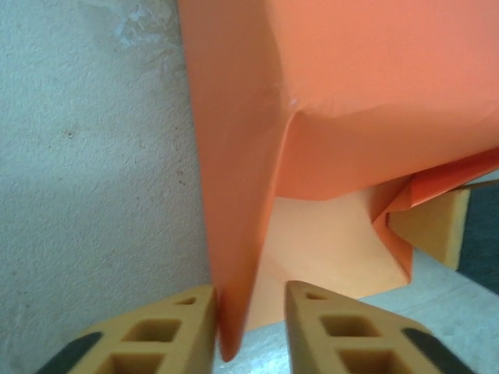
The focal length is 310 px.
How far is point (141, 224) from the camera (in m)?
0.112
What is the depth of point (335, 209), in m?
0.146
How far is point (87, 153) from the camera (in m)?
0.109
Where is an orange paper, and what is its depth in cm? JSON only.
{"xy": [326, 100], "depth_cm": 6.5}
